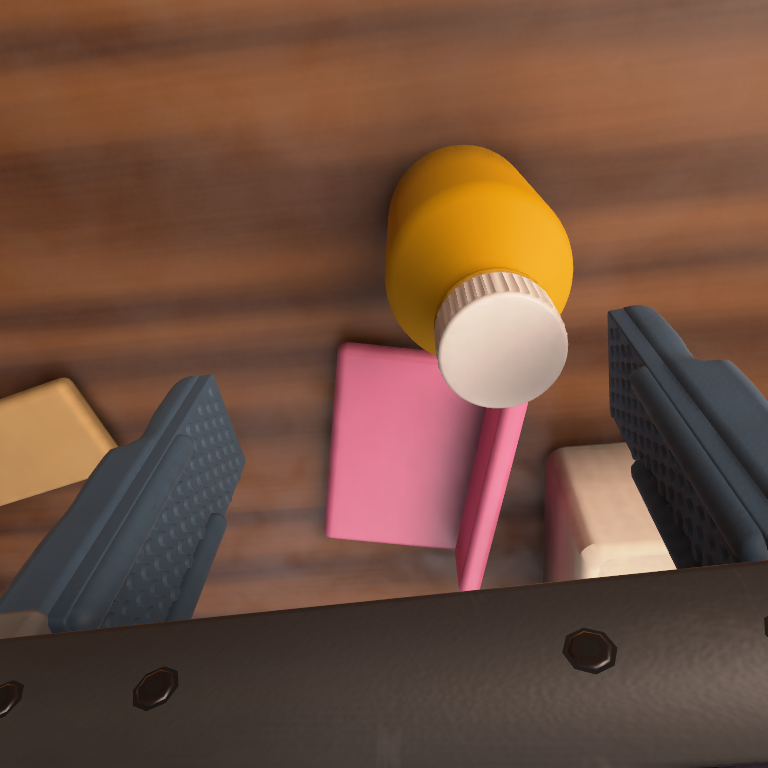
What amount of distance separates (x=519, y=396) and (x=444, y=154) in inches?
4.99

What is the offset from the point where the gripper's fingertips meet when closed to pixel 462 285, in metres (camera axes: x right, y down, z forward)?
(0.014, -0.028, 0.011)

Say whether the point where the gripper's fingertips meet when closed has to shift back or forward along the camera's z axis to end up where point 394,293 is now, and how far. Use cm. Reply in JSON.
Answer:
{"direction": "forward", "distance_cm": 5.1}

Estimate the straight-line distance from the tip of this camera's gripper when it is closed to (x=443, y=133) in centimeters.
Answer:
15.7

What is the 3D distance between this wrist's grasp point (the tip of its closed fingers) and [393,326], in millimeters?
158

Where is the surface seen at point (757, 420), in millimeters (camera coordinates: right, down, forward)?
(58, 6, 95)

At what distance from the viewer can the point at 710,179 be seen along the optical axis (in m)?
0.270

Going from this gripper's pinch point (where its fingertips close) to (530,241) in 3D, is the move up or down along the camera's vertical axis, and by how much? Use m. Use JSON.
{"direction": "up", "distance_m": 0.045}

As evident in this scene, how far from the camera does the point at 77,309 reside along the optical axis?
30.8 cm

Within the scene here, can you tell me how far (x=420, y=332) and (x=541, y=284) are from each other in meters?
0.042

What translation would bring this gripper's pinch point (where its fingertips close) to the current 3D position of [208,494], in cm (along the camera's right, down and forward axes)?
(-4.7, 2.3, -1.5)

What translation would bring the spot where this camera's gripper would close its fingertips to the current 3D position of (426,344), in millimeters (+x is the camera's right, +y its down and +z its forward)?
(8, -15, 55)

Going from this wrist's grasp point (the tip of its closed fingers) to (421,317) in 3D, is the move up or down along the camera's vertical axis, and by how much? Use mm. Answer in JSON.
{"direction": "up", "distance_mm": 23}

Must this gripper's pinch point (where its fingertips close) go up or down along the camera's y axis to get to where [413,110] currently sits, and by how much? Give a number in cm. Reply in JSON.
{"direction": "up", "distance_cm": 11.8}

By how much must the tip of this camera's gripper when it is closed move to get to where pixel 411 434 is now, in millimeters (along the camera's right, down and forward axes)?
(8, 25, 175)

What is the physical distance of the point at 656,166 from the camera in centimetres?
26.8

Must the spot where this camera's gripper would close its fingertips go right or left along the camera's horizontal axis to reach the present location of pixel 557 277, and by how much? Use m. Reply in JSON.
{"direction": "right", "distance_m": 0.047}

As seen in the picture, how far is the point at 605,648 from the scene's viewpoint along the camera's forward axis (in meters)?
0.056

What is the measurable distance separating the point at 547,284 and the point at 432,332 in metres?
0.038

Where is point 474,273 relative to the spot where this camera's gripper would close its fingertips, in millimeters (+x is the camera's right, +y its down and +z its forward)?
(18, -32, 14)
